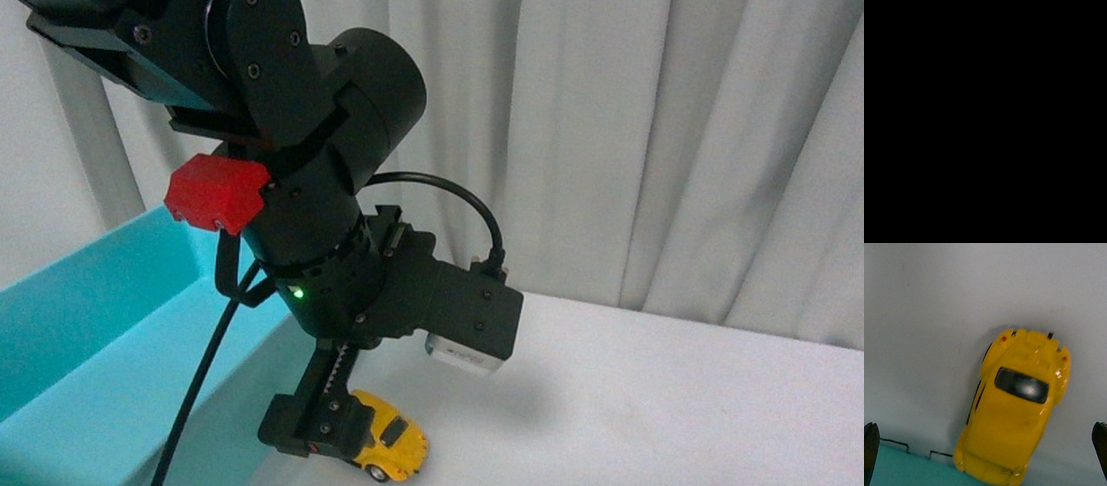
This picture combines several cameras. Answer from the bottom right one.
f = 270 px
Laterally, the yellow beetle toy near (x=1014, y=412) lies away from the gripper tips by 18 mm to the right.
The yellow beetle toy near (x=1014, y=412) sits 123 mm from the camera.
